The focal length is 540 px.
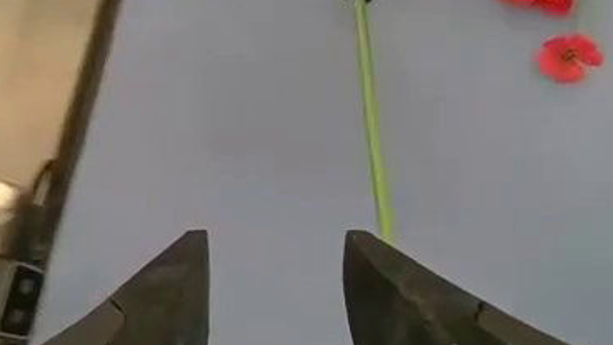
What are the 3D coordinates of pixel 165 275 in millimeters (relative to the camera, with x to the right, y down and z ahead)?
(-21, 16, 79)

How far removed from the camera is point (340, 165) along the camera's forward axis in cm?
37.3

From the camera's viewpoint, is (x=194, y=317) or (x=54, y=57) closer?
(x=194, y=317)

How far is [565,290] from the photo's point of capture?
350 mm

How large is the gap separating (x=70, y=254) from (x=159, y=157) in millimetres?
90

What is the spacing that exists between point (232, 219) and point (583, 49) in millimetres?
263

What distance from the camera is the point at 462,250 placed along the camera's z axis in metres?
0.356

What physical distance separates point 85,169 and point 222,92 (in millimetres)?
113

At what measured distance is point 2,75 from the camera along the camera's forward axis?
1.251 meters

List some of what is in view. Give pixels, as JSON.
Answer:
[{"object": "stem", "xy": [370, 112]}]

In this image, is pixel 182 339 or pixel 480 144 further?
pixel 480 144

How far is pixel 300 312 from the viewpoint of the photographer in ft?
1.117

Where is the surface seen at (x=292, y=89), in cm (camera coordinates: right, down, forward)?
(-1.1, -6.0, 39.0)

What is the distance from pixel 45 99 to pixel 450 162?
1139mm

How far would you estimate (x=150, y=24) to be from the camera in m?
0.405

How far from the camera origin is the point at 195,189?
1.195ft

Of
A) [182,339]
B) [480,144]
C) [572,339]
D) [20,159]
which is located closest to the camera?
[182,339]

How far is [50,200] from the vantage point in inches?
13.80
